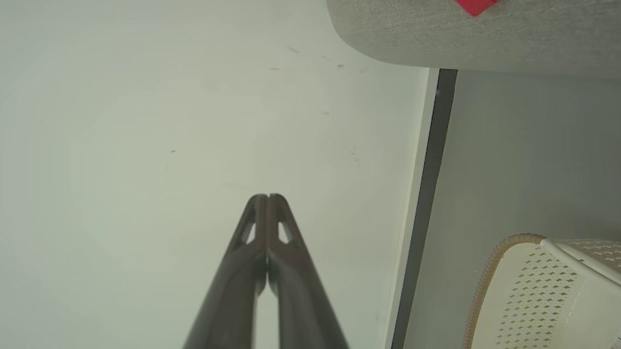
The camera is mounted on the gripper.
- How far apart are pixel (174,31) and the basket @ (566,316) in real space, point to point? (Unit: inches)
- 30.0 inches.
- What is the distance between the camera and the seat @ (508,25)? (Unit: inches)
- 7.6 inches.
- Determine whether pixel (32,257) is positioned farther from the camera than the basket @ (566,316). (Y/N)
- Y.
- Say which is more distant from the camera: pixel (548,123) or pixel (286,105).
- Pixel (286,105).
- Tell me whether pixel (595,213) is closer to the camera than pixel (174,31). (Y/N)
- Y.
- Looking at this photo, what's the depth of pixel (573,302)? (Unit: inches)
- 17.7 inches.
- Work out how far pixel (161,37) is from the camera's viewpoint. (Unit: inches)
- 20.6 inches.
